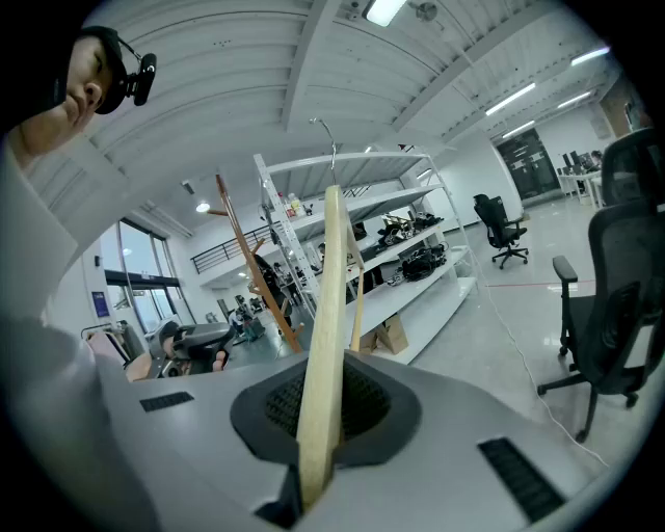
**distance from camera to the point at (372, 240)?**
I'd estimate 135.7 cm.

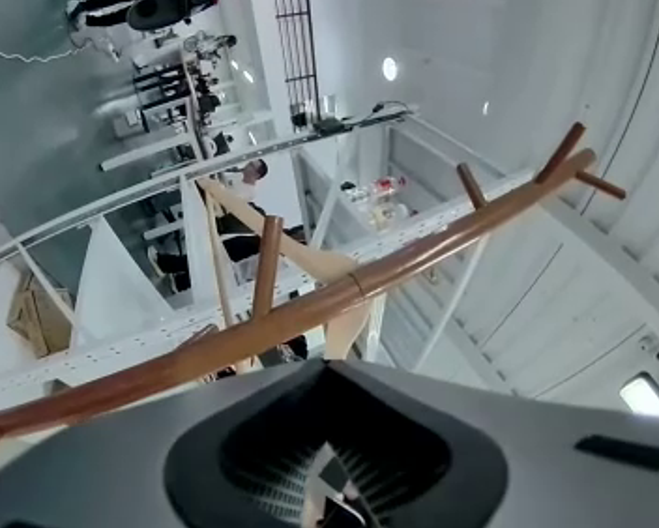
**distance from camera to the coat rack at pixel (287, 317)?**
I'd estimate 23.9 cm.

